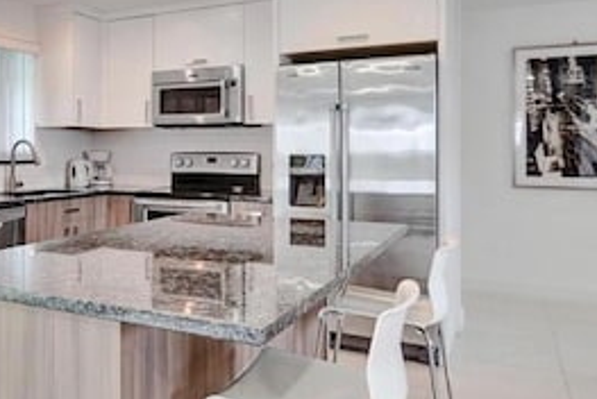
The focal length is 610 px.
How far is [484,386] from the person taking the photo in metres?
3.57

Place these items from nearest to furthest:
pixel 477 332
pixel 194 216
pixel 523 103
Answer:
1. pixel 194 216
2. pixel 477 332
3. pixel 523 103

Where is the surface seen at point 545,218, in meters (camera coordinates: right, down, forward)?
(1.91, 0.12, 5.62)

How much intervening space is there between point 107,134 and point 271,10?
1.90 metres

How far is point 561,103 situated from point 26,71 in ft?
14.0

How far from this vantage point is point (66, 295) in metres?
1.29

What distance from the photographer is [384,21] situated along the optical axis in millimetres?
3820

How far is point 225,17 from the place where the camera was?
4504mm

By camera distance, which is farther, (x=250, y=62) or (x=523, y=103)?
(x=523, y=103)

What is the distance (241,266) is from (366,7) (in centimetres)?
255

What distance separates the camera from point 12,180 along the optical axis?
4.19m

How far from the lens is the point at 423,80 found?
3.71 metres

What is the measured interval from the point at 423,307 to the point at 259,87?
8.21 ft

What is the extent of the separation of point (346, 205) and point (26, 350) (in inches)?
108

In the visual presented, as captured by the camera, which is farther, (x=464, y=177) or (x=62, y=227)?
(x=464, y=177)

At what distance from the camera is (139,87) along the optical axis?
186 inches

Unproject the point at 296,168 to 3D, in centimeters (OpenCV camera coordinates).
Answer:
(-5, -21, 400)

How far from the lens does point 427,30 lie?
12.2 ft

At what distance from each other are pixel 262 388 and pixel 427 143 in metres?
2.40

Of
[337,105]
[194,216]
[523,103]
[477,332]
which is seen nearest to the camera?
[194,216]

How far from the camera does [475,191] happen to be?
18.9 feet

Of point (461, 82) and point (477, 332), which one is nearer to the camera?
point (477, 332)

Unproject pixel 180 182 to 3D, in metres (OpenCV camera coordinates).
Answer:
(-0.98, -0.14, 4.93)
